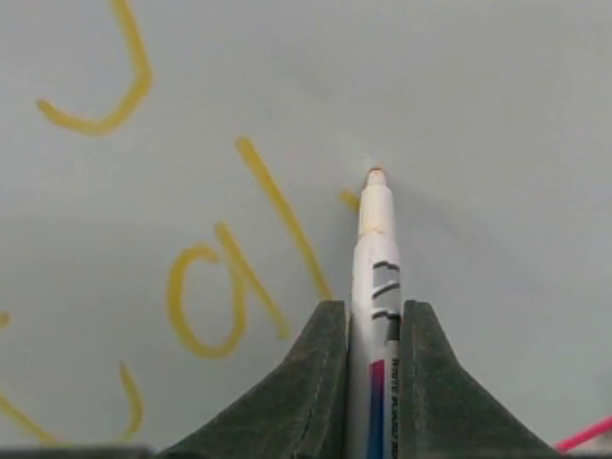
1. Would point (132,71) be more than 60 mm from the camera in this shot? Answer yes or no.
yes
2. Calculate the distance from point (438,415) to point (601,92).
~123 mm
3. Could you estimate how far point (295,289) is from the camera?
~201 mm
